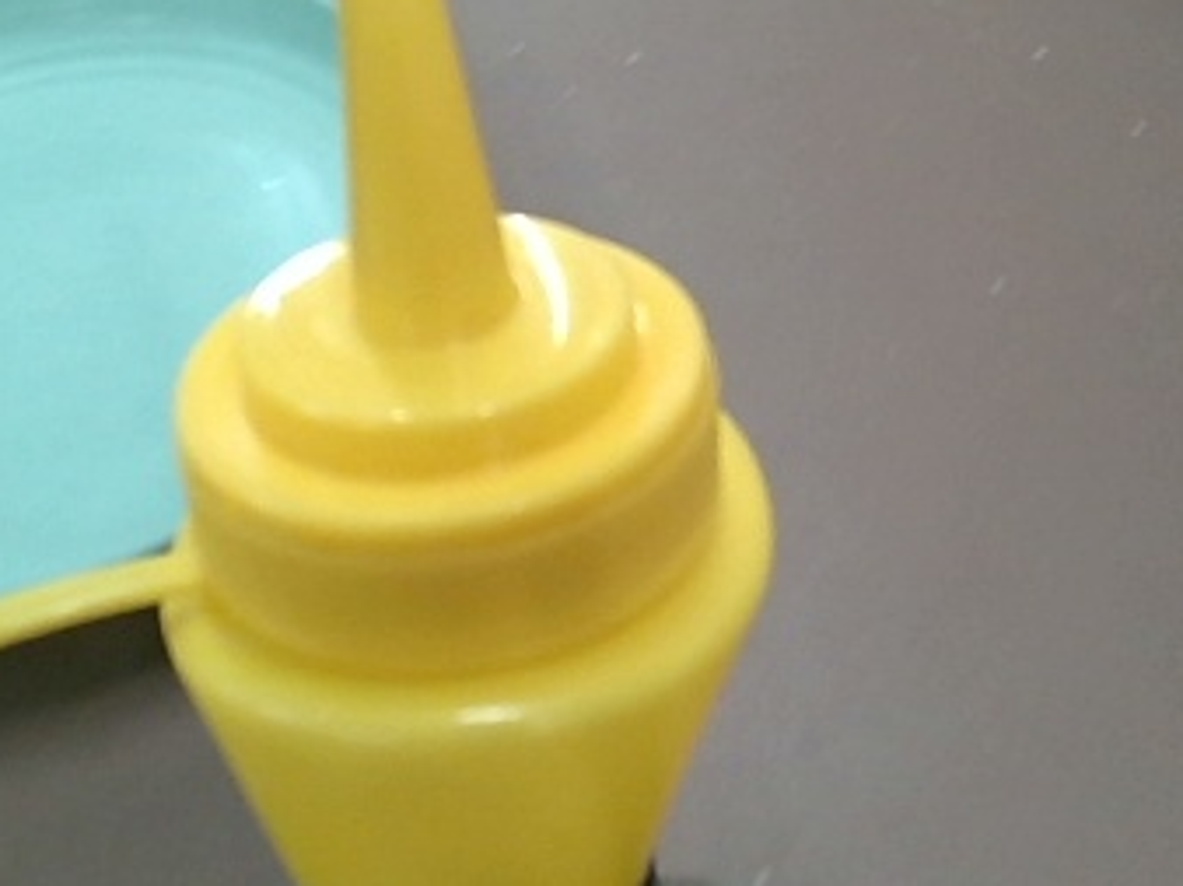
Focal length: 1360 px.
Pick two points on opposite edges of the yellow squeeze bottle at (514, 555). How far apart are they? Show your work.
True span: about 4.5 cm
Endpoints: (179, 447), (745, 630)
Span in the image = sqrt((745 - 179)^2 + (630 - 447)^2) = 595 px
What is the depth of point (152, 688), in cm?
25.6
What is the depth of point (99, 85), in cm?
35.5
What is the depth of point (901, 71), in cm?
36.8
